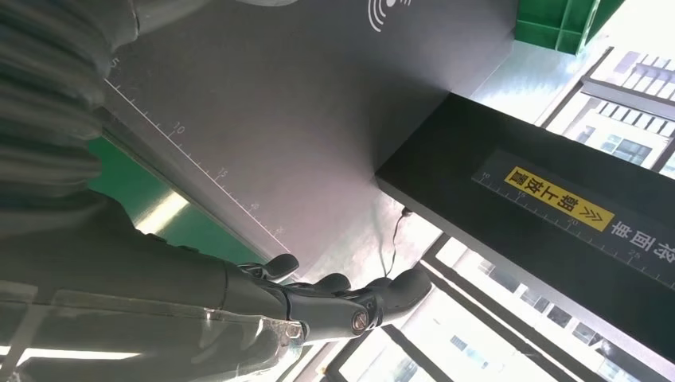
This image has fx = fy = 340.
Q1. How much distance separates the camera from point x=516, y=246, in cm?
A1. 33.7 centimetres.

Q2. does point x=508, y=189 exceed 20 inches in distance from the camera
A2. No.

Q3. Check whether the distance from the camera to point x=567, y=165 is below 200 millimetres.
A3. No.

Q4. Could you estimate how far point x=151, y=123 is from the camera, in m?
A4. 0.216 metres.

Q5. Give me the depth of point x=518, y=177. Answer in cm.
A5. 36.7 centimetres.

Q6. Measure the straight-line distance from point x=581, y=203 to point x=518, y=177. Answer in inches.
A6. 2.4 inches.

